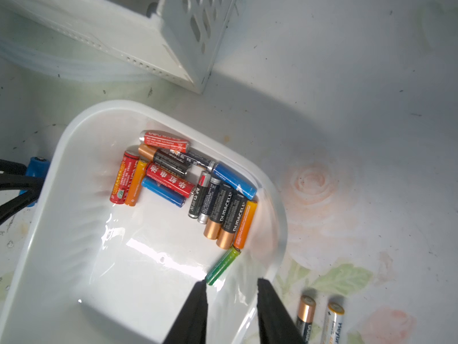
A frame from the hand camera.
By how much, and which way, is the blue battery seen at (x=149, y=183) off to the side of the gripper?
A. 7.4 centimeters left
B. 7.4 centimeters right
A
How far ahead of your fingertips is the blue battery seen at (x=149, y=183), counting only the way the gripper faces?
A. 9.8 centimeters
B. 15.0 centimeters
A
